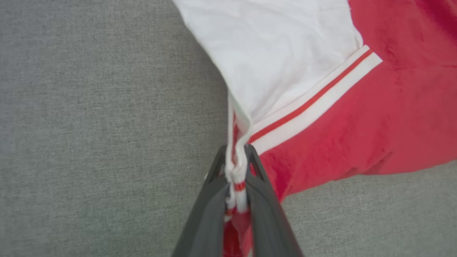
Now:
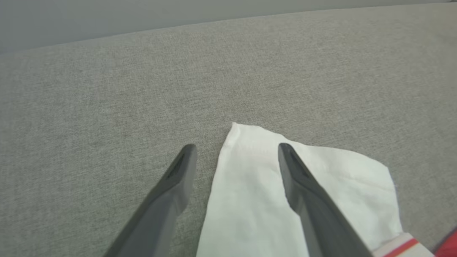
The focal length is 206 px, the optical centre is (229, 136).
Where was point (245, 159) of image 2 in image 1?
out of view
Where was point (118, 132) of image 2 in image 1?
out of view
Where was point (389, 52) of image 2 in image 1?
out of view
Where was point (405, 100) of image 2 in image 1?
out of view
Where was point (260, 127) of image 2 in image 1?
out of view
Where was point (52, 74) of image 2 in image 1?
out of view
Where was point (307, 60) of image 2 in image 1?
out of view
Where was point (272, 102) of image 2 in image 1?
out of view
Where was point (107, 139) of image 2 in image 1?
out of view
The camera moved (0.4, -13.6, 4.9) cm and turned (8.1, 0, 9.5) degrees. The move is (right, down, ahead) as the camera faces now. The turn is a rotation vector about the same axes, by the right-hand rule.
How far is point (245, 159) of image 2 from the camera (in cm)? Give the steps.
Same point in image 1: out of view, so can't triangulate
Depth ≈ 14.4 cm
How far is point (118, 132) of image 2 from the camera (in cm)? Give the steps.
Same point in image 1: out of view, so can't triangulate
Depth ≈ 14.2 cm
